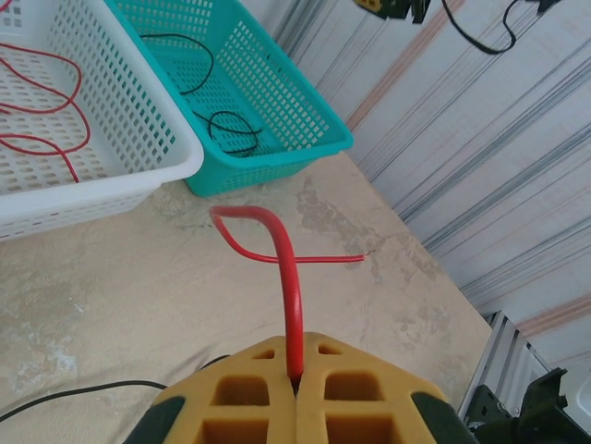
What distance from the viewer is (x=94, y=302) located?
313mm

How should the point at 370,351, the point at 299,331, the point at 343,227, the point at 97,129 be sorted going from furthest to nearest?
the point at 343,227, the point at 370,351, the point at 97,129, the point at 299,331

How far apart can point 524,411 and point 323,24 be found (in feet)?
2.428

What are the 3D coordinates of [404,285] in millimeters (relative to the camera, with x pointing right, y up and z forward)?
(178, -104, 571)

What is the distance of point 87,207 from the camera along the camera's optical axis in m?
0.303

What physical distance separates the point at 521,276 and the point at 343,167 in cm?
37.8

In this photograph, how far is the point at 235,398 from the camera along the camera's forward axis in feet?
0.239

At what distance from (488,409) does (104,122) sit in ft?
2.024

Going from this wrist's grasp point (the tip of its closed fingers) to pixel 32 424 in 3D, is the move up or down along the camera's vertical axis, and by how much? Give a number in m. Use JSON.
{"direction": "down", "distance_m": 0.107}

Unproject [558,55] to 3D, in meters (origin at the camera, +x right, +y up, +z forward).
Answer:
(0.402, 0.248, 0.538)

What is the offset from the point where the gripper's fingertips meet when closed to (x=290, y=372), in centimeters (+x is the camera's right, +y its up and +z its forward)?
(-0.1, 0.5, -2.4)

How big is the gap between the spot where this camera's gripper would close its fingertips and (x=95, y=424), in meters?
0.255

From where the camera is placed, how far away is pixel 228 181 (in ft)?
1.384

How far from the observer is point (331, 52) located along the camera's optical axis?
75.7 centimetres

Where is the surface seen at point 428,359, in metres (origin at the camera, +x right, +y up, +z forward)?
(0.191, -0.195, 0.501)

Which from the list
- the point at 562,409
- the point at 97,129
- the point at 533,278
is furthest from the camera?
the point at 533,278

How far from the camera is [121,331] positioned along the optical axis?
312 millimetres

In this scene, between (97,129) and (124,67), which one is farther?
(97,129)

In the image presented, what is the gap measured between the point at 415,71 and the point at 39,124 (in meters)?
0.602

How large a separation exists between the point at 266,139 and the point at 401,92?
295 mm

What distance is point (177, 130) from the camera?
0.348 meters

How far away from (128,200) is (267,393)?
0.312m

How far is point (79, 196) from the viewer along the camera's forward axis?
0.822ft

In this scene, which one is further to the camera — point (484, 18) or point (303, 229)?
point (484, 18)

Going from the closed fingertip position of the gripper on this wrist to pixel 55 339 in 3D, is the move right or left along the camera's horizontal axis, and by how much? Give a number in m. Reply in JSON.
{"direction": "left", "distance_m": 0.188}

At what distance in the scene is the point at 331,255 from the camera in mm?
519

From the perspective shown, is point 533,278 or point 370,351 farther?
point 533,278
